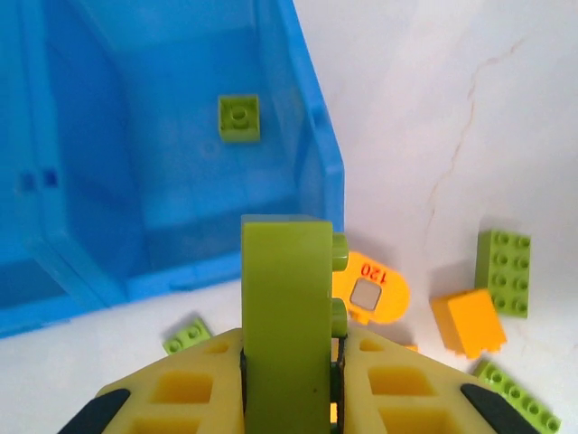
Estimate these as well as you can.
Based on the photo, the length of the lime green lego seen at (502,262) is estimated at 0.061 m.
